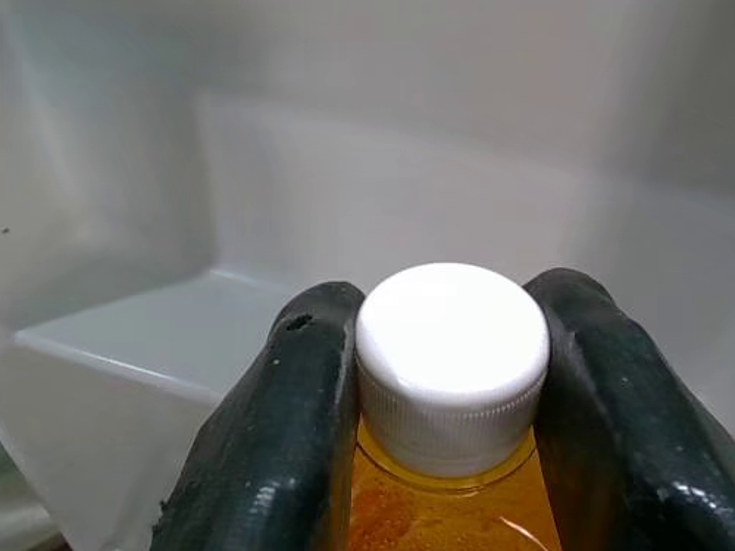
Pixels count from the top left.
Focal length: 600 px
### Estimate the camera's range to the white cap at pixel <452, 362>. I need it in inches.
3.0 inches

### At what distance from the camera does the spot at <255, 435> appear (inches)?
2.4 inches

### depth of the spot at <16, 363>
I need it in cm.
25.9 centimetres

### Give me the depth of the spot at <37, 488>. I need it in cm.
34.4 centimetres

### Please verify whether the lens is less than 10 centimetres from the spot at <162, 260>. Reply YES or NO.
NO

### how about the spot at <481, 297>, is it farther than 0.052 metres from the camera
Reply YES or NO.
YES

